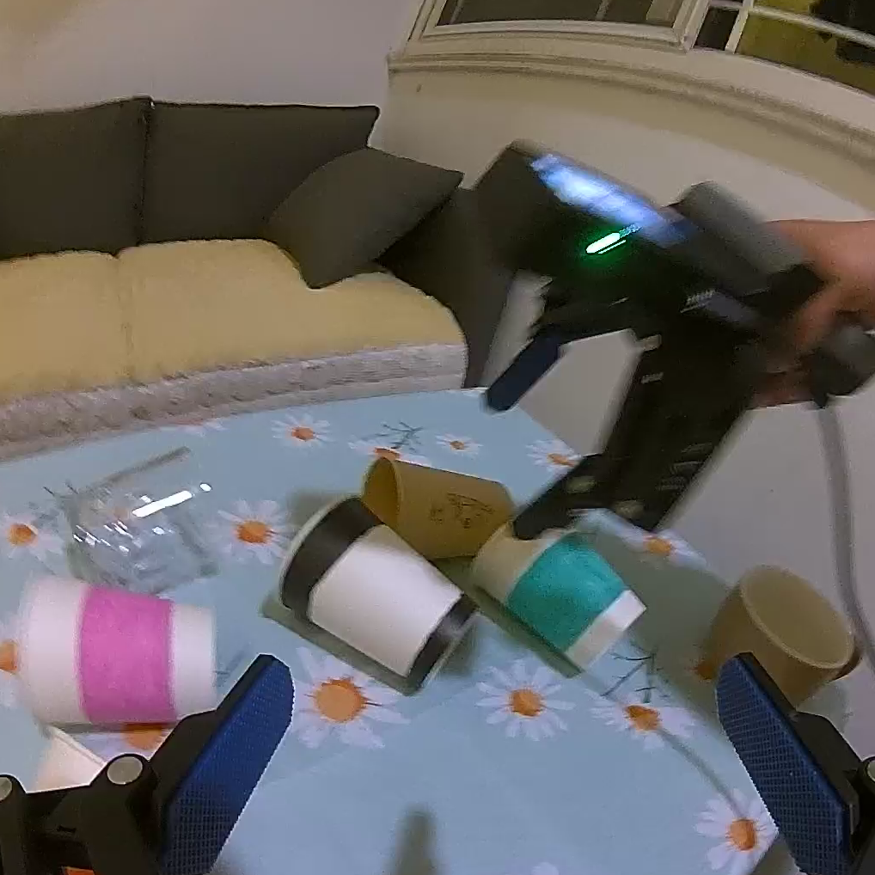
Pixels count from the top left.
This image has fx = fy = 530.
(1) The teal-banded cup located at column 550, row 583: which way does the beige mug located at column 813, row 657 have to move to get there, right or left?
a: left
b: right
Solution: a: left
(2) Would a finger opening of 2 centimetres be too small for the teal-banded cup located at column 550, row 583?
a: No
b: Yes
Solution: b: Yes
